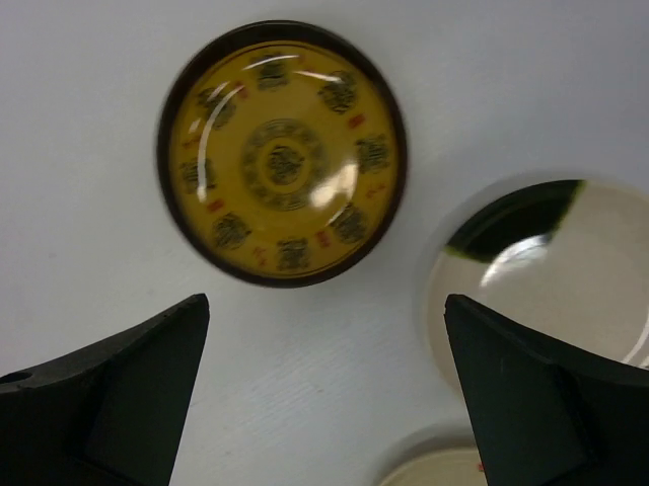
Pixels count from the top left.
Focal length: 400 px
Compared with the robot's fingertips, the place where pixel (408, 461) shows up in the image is lower.
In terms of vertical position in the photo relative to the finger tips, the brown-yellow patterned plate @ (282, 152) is further up.
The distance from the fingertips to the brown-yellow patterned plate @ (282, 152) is 128 mm.
